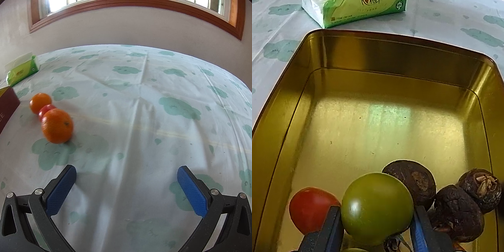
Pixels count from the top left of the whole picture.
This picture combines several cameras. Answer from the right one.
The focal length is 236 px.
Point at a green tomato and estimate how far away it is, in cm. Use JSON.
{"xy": [377, 208], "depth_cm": 10.2}
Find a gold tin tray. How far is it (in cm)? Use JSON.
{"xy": [398, 61], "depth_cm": 21.5}
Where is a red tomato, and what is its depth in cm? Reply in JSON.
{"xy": [310, 212], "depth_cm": 13.1}
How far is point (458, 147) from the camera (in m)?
0.20
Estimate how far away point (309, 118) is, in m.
0.20
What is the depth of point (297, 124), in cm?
19.2
